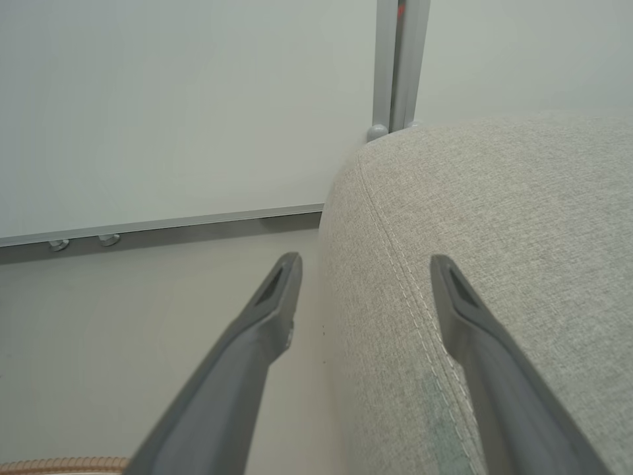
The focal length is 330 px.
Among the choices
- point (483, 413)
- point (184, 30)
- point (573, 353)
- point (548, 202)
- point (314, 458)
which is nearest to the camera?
point (483, 413)

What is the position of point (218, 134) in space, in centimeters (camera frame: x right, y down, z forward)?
(-17.1, -18.2, 60.8)

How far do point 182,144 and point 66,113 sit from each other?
17.7cm

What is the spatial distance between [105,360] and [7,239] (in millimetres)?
366

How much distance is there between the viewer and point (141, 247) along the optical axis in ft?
2.58

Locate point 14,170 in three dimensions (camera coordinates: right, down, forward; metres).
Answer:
(-0.532, -0.117, 0.615)

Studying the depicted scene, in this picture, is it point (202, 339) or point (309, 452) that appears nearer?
point (309, 452)

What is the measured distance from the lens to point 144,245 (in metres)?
0.79

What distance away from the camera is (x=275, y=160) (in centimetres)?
64.6

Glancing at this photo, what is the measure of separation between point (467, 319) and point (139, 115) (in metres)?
0.64

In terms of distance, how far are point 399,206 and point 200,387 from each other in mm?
196

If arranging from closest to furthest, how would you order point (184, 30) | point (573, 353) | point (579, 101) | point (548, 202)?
1. point (573, 353)
2. point (548, 202)
3. point (184, 30)
4. point (579, 101)

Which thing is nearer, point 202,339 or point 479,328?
point 479,328

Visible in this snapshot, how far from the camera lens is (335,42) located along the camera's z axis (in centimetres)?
53.5

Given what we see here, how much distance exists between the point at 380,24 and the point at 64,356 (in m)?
0.76

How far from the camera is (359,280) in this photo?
0.23 metres

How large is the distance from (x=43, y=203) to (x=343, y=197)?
64.8cm

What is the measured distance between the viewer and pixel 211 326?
59.4cm

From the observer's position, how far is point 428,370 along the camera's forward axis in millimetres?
147

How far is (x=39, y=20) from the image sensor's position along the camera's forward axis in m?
0.49

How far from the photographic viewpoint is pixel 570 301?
0.442 ft

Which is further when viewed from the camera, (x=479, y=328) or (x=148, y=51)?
(x=148, y=51)

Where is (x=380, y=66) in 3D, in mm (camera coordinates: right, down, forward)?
(111, -294, 561)
